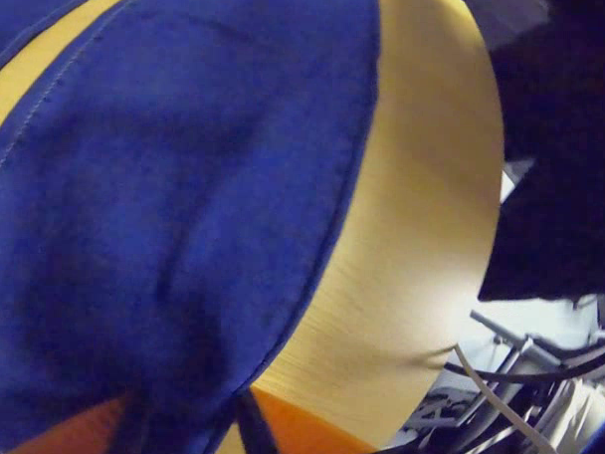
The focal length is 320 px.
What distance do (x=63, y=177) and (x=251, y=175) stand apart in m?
0.091

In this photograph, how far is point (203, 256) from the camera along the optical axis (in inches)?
5.37

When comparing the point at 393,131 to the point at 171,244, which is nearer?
the point at 171,244

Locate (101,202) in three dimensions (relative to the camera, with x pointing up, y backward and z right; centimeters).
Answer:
(1.4, -12.1, -8.8)

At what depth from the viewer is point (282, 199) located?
0.158 metres

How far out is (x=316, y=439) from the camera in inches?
3.57

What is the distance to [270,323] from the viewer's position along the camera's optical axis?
0.476ft

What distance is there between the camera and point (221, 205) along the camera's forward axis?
143 millimetres

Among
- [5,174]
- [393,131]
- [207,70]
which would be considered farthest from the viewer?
[393,131]

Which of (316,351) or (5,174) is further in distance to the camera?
(316,351)

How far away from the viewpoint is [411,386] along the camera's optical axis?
0.195 metres

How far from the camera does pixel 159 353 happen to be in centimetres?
12.1

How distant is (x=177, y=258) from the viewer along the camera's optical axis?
13.1 cm

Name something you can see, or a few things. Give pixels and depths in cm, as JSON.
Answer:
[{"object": "yellow table", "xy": [428, 217], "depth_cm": 20.6}, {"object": "jeans", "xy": [149, 185], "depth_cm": 13.1}]

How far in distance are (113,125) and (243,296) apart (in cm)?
11.3

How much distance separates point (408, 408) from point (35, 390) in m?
0.241

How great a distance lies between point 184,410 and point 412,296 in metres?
0.153

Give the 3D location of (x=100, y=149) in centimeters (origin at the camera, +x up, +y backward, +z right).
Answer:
(4.4, -12.3, -9.1)
